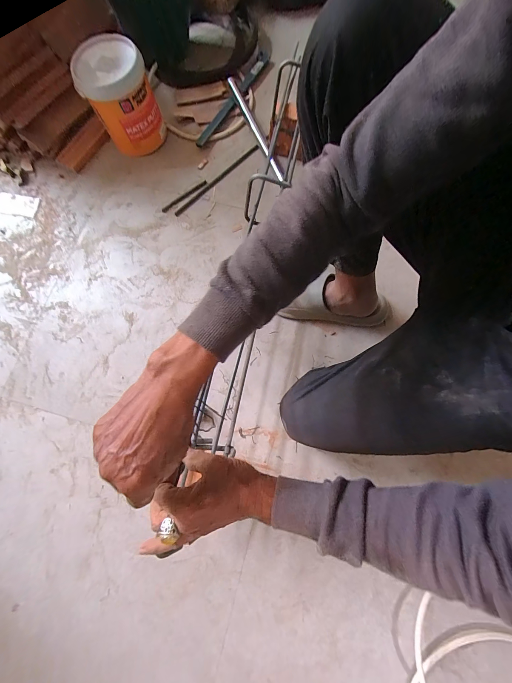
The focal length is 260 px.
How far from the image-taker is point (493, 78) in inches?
5.95

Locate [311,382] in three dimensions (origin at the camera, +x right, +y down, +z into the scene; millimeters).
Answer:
(98, 73, 463)

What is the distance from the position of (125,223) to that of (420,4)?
636 millimetres

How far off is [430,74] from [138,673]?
85.9 centimetres

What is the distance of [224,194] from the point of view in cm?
68.1

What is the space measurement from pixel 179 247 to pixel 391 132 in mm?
546

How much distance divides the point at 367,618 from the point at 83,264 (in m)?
0.944

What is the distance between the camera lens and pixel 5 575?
48.9cm

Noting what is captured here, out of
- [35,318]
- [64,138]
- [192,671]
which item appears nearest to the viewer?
[192,671]

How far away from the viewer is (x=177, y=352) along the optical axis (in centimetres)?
23.6

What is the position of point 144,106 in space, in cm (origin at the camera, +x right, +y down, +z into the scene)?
(-26.3, -55.4, 62.0)

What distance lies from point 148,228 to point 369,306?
0.561 metres

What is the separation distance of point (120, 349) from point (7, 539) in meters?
0.410

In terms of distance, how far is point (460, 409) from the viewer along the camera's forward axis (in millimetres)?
326

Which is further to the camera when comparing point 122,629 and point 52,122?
point 52,122

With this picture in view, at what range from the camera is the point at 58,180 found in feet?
2.257

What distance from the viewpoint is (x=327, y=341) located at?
597 millimetres

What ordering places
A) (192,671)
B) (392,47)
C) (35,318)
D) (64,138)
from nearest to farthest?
(392,47)
(192,671)
(35,318)
(64,138)

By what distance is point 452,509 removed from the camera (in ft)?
0.774

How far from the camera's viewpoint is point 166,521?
294 millimetres

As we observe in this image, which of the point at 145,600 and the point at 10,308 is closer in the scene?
the point at 145,600

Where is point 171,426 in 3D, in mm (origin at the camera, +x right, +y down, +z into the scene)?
(-73, 74, 229)
